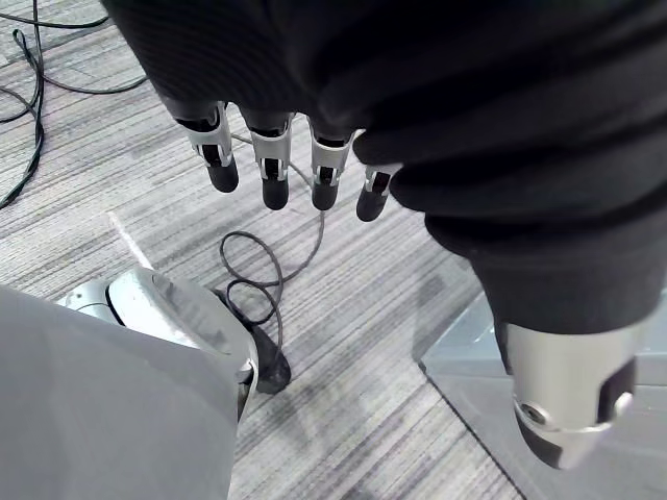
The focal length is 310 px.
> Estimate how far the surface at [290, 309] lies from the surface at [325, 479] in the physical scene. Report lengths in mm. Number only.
252
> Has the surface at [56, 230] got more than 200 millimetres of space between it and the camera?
yes
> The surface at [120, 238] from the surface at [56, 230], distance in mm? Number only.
89
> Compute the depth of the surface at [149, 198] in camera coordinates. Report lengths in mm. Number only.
514
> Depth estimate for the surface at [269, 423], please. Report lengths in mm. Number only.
467
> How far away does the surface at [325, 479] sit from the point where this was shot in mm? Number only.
460
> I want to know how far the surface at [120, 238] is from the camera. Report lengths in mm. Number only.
490
